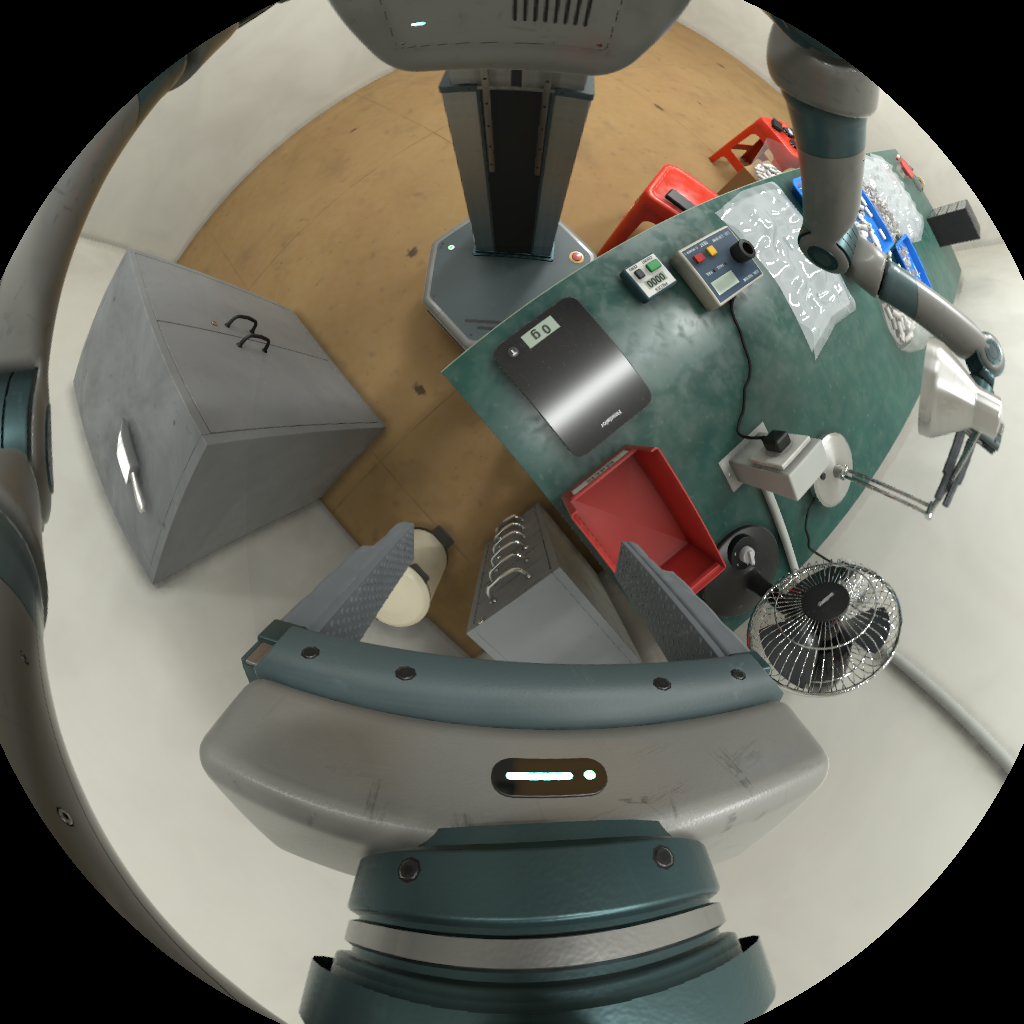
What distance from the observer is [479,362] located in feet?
1.640

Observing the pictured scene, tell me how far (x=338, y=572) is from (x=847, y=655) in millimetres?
626

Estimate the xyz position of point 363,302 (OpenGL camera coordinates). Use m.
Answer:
(-0.609, 0.859, -1.111)

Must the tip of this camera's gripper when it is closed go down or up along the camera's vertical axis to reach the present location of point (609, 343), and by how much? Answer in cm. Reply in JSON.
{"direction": "up", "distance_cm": 29.0}

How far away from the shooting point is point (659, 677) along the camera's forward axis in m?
0.069

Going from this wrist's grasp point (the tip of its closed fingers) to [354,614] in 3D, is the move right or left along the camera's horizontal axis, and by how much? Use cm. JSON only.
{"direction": "left", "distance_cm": 6.4}

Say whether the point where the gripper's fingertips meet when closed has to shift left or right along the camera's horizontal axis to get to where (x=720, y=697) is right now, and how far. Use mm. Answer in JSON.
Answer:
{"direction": "right", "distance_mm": 45}

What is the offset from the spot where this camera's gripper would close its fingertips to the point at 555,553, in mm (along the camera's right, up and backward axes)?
(102, -76, -601)

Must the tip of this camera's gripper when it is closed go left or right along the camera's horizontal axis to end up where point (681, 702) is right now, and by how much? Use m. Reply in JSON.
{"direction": "right", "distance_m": 0.034}

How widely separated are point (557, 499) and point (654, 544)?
0.200m

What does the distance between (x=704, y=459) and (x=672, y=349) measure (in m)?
0.203

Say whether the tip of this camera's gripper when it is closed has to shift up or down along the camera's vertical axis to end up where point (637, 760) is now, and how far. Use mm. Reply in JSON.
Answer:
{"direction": "down", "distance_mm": 20}

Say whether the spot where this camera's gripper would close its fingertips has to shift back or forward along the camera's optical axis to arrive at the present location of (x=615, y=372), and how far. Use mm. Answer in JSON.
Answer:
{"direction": "forward", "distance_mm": 279}

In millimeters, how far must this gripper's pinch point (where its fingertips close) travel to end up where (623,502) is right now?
396

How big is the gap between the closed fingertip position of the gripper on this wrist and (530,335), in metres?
0.397

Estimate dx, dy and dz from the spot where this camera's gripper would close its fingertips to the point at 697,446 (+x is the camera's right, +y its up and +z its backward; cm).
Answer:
(32.6, 14.0, -32.5)

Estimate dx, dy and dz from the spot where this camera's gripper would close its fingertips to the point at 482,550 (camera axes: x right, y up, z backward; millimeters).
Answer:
(-124, -134, -1172)

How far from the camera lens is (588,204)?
0.994 m

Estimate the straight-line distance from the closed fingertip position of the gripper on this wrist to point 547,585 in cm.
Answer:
55.6

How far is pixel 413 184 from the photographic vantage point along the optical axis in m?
0.955
